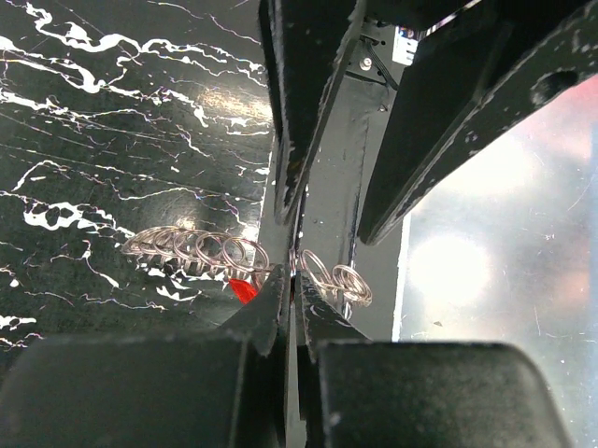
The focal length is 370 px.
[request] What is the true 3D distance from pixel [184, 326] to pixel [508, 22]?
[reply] About 32.8 cm apart.
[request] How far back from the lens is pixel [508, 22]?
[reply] Roughly 7.8 cm.
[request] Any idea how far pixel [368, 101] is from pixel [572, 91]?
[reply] roughly 34.4 cm
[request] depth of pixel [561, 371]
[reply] Somewhere near 46.4 cm.
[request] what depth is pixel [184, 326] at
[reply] Close to 33.5 cm.
